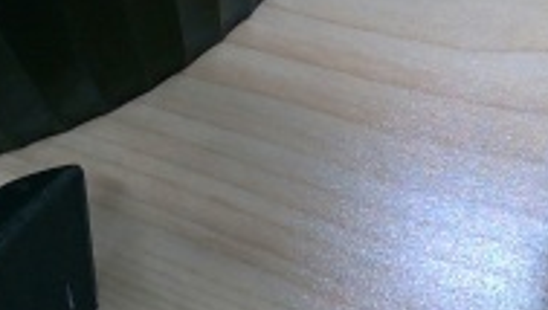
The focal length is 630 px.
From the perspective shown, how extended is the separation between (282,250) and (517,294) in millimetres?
38

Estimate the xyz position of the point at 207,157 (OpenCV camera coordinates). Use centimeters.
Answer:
(-1.2, 0.1, 11.2)

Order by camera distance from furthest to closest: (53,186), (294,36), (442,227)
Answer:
1. (294,36)
2. (442,227)
3. (53,186)

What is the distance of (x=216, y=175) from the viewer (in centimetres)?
11.1

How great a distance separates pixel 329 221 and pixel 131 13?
0.152 ft

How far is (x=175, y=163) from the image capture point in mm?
112

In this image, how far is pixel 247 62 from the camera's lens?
0.12m

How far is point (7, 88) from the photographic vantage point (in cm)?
9.7

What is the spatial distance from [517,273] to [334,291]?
3.0cm

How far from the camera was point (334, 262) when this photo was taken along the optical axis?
4.03 inches

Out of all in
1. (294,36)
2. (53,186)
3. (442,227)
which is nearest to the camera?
(53,186)

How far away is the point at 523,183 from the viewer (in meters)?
0.11

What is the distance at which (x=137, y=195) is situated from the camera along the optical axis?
0.358ft

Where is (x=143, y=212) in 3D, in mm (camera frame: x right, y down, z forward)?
(-22, 10, 108)

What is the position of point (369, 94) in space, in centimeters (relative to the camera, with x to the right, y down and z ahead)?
(1.8, -1.1, 11.8)

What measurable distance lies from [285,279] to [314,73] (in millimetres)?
41

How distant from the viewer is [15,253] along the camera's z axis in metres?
0.07

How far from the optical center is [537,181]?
0.356ft

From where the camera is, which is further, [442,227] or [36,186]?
[442,227]

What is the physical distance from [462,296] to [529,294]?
0.035 feet

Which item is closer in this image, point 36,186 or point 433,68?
point 36,186

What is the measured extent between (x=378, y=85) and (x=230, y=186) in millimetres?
34
